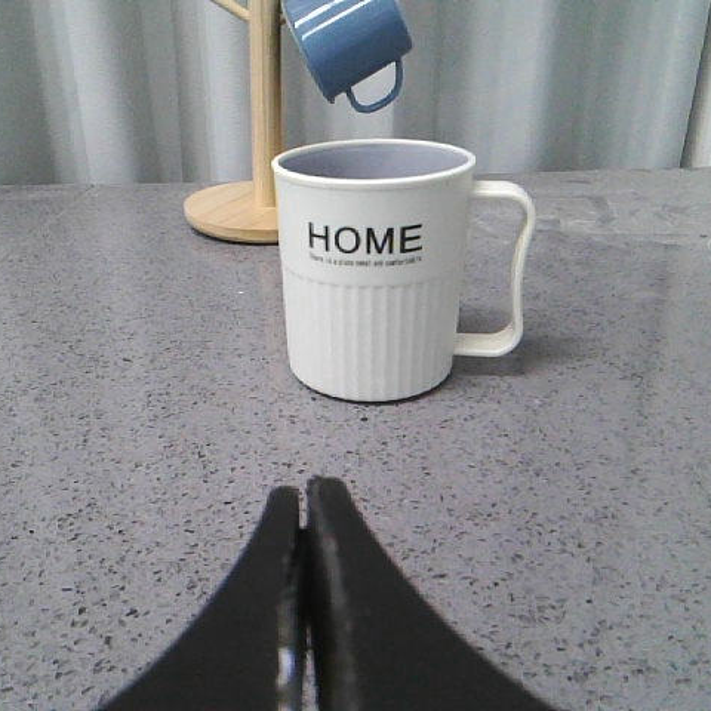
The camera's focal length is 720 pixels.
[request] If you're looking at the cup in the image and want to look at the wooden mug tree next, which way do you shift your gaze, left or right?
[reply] Left
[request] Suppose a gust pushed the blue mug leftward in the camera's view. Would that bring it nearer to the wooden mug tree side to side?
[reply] Yes
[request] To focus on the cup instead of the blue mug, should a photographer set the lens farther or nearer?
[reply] Nearer
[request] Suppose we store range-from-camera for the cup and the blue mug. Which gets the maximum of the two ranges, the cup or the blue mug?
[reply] The blue mug
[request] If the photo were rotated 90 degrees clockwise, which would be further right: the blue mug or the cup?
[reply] The blue mug
